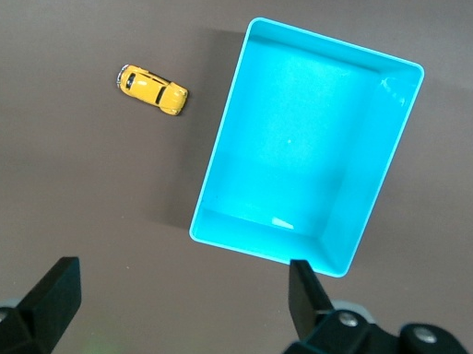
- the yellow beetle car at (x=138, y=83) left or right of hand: left
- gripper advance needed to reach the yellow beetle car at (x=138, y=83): 39.1 cm
